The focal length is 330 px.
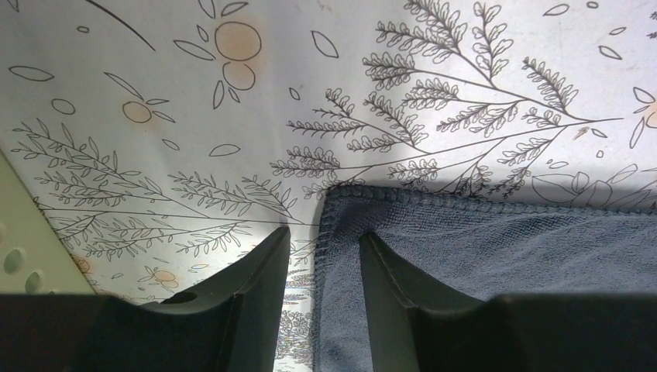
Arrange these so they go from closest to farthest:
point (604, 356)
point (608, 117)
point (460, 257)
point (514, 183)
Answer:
point (604, 356) < point (608, 117) < point (514, 183) < point (460, 257)

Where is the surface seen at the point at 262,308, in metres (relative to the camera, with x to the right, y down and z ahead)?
(-0.018, 0.032, 0.088)

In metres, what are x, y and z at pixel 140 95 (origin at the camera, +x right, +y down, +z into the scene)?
(-0.060, -0.029, 0.104)

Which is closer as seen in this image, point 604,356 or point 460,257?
point 604,356

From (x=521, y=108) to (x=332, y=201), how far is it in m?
0.075

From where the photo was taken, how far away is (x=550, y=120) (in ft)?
0.369

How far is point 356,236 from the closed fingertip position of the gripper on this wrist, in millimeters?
14

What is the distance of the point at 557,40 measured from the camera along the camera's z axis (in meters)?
0.095

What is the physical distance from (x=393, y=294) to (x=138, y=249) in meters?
0.134

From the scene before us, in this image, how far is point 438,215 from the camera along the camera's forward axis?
14.2 centimetres

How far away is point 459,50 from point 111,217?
5.85 inches

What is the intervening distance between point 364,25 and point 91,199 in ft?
0.409

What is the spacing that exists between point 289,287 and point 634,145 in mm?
163

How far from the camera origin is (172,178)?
128 mm

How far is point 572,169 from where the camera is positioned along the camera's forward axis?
0.128 meters

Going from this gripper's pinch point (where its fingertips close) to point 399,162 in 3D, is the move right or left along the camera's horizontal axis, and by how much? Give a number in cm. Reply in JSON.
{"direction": "right", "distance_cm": 2.8}

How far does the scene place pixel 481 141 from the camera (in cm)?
11.8

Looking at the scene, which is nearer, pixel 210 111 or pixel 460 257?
pixel 210 111

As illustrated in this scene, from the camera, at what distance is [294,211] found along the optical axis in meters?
0.141

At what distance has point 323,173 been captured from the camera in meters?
0.128

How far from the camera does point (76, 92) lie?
0.336ft

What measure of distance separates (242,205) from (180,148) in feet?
0.112

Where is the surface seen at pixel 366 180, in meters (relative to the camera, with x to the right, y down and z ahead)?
(0.014, -0.003, 0.130)

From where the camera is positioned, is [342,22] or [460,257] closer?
[342,22]

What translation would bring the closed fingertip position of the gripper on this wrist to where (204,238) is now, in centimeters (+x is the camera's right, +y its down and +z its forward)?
(-5.5, 0.3, 0.3)

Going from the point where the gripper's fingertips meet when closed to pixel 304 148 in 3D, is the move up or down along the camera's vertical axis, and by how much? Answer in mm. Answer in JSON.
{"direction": "up", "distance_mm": 34}

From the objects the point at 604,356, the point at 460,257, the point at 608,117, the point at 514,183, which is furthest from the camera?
the point at 460,257
